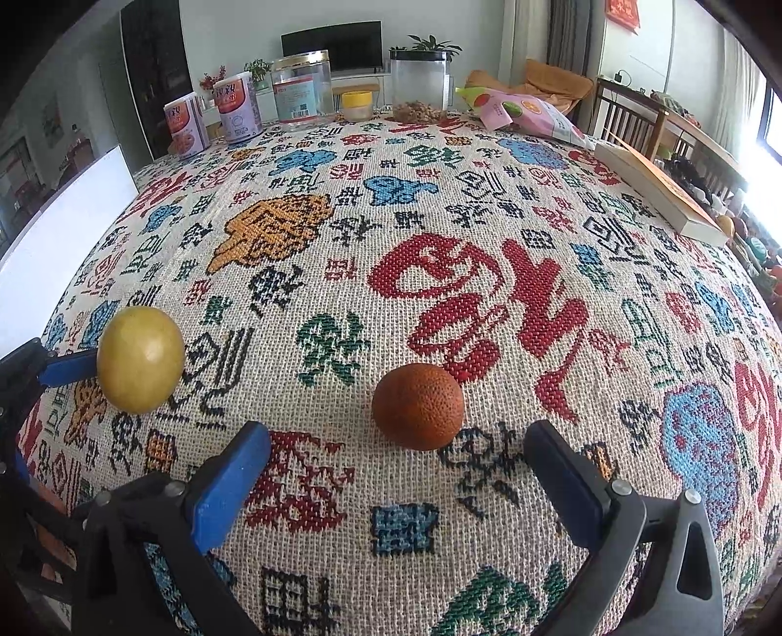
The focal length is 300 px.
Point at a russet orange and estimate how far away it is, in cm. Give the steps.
Location: (418, 406)
Opposite edges: (371, 406), (465, 406)
Size in the image = 465 − 371 = 94 px
Physical size ≈ 3.1 cm
Depth = focal length × physical size / size in the image = 300 × 3.1 / 94 = 9.9 cm
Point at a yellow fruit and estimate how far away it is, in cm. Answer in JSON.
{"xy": [141, 358], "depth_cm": 9.6}
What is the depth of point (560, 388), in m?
0.122
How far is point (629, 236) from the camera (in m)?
0.196
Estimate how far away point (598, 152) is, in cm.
31.5
